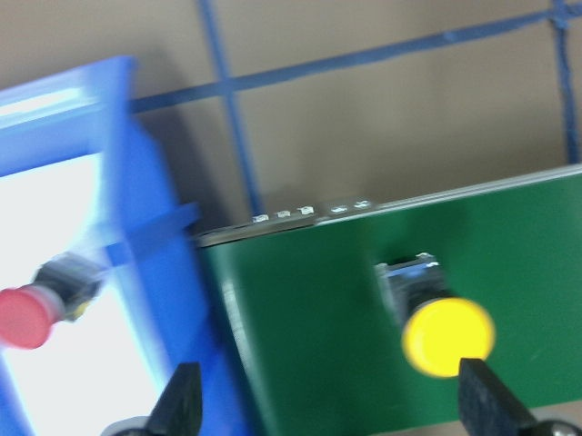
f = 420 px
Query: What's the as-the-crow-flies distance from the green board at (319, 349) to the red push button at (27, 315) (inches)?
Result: 7.1 in
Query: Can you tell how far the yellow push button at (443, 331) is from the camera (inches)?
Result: 8.8 in
